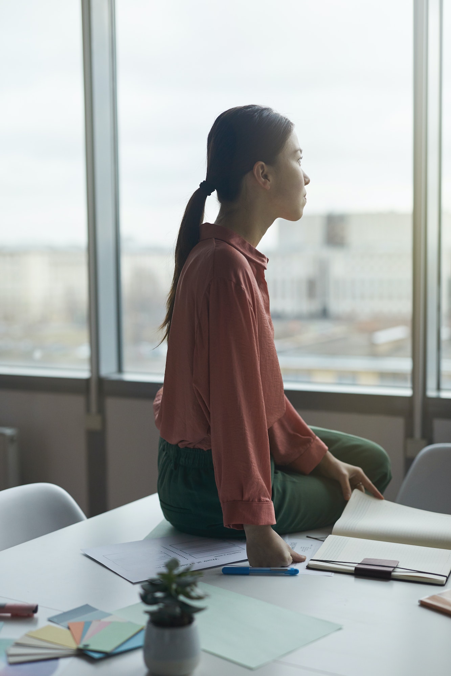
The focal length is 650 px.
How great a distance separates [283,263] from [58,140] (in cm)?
116

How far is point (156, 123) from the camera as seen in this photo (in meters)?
2.62

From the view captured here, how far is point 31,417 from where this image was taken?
2.81 metres

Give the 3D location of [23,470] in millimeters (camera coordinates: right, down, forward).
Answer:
(-882, 577, 2830)

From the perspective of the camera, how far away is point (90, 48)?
2553 millimetres

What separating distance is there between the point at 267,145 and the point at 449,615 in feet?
3.14

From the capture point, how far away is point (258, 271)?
55.6 inches

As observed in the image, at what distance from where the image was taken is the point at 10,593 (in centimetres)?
101

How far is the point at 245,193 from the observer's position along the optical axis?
1.41m

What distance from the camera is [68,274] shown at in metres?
2.83

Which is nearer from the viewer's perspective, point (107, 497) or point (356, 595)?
point (356, 595)

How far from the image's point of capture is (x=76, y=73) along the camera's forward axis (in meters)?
2.74

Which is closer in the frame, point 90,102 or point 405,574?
point 405,574

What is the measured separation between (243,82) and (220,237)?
51.9 inches

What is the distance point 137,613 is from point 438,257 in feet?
5.54

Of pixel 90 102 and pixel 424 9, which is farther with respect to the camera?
pixel 90 102

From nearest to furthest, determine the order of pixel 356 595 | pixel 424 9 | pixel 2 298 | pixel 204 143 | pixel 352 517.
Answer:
pixel 356 595 → pixel 352 517 → pixel 424 9 → pixel 204 143 → pixel 2 298

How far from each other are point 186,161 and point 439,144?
38.1 inches

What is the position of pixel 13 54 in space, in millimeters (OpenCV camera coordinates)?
(-931, -1245, 2854)

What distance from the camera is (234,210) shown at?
1.43 meters

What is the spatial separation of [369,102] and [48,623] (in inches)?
77.5

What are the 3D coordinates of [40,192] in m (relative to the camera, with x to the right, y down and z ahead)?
(-0.81, -0.64, 2.86)

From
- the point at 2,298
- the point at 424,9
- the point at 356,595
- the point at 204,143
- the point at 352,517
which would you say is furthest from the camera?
the point at 2,298
